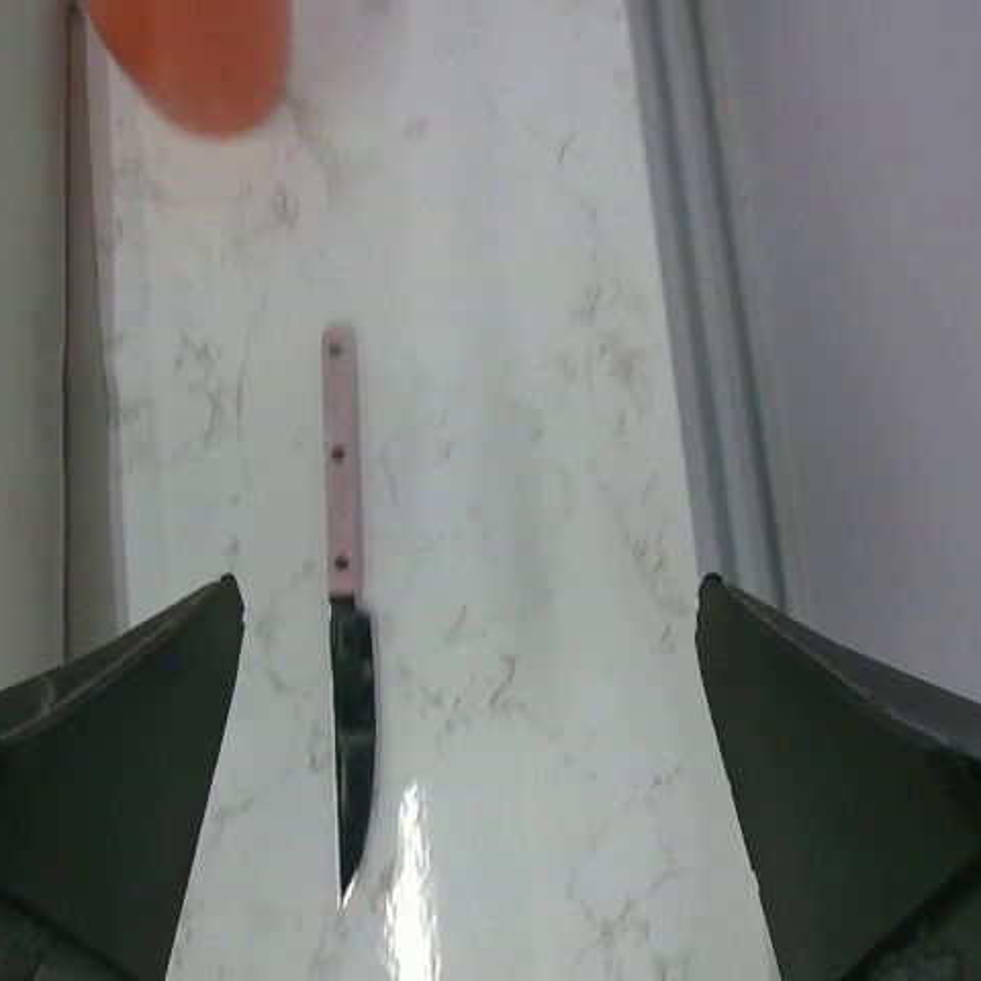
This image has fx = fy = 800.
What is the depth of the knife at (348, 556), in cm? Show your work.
True size ≈ 22.2 cm
Edge pixels: (340, 327), (359, 860)
Size in the image = sqrt((359 - 340)^2 + (860 - 327)^2) = 533 px
Depth = focal length * true size / size in the image = 800 * 22.2 / 533 = 33.3 cm
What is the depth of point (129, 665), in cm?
10.3
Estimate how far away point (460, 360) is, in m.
0.359
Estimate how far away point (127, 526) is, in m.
0.326
